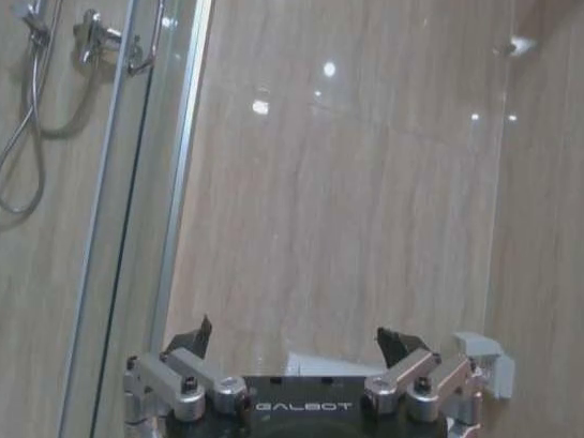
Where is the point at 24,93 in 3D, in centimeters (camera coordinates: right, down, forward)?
(-82.1, -28.8, 103.0)

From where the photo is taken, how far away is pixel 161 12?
3.309ft

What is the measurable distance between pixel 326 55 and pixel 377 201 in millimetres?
412

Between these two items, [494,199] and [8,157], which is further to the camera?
[494,199]

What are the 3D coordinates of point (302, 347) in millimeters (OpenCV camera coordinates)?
(30, 303, 1085)

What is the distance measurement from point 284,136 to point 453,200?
1.958ft

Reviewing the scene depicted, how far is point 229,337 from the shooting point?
3.453 ft

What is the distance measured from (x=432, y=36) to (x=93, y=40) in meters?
1.105

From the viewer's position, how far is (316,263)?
1.124 meters

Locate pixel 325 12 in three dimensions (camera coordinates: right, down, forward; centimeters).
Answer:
(11.0, -53.0, 119.5)

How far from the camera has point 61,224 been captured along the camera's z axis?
1021 mm

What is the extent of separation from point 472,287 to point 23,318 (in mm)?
1392

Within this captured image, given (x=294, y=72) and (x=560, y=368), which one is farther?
(x=294, y=72)

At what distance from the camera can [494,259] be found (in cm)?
119.9

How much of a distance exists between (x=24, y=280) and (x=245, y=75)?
32.39 inches

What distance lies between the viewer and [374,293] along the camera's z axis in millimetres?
1129

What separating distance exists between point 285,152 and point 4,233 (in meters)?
0.869

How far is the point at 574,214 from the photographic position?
92.8cm

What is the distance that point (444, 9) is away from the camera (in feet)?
4.093

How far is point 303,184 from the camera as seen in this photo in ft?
3.766

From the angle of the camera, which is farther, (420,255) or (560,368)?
(420,255)
